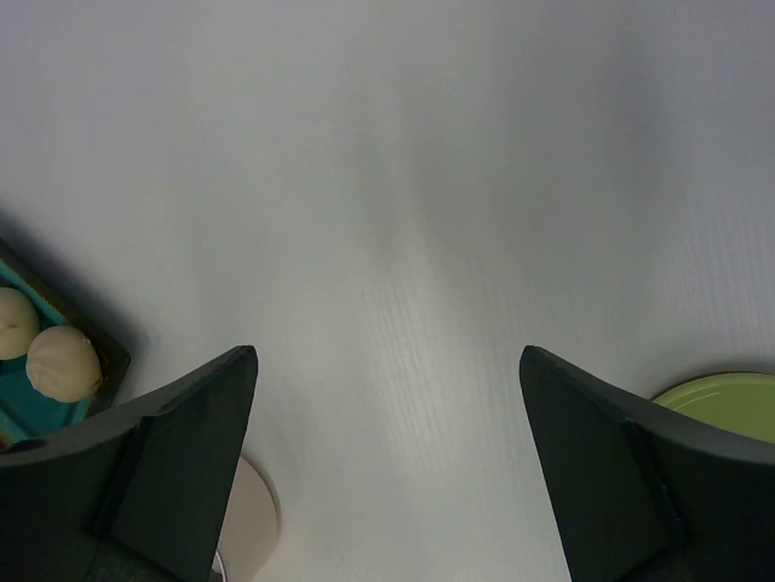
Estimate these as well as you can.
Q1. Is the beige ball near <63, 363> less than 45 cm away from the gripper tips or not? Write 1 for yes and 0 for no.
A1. 1

